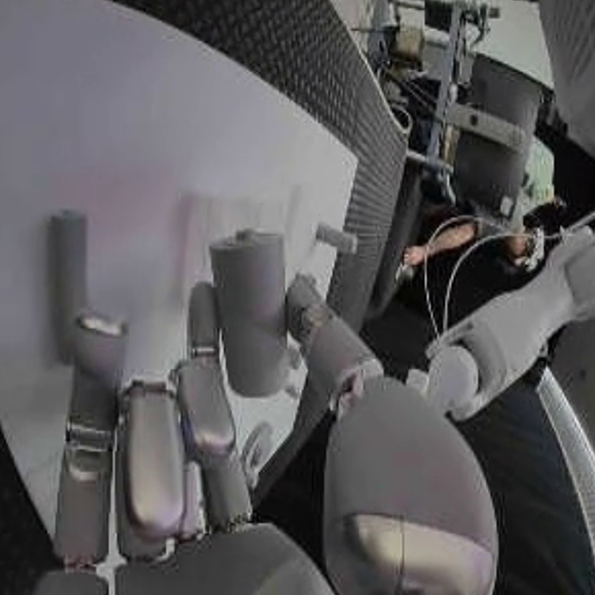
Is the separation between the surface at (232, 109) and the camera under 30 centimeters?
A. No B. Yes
B
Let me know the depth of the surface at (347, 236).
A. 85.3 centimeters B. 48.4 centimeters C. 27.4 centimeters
C
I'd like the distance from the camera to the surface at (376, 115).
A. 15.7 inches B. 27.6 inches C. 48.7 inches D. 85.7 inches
A
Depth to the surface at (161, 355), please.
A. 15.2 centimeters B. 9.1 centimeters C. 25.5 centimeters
A
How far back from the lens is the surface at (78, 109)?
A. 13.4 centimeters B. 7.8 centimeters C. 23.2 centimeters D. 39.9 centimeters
B
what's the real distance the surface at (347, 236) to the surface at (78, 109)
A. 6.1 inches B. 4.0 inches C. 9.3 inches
C
